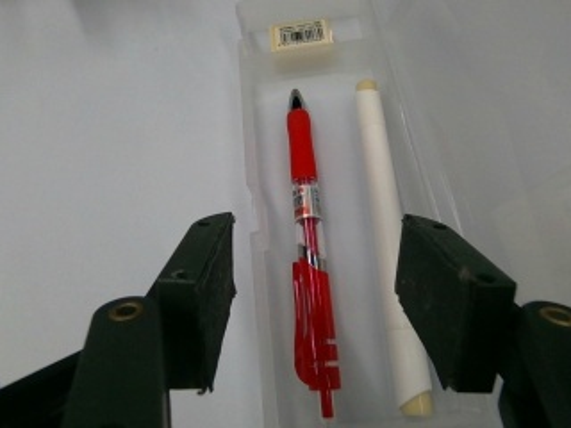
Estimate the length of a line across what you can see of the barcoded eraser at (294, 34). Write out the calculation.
Physical span ≈ 3.1 cm
Edge pixels: (272, 38), (330, 30)
Span in the image = √((330 - 272)² + (38 - 30)²) = 59 px
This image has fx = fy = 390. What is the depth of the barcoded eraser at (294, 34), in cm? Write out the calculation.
Distance from the camera = focal length · physical span / span in the image = 390 · 3.1 / 59 = 20.5 cm
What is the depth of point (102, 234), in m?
0.183
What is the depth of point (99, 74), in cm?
22.9
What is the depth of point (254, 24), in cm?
23.4
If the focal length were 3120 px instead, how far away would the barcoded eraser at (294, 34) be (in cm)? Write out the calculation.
Distance from the camera = focal length · physical span / span in the image = 3120 · 3.1 / 59 = 163.9 cm
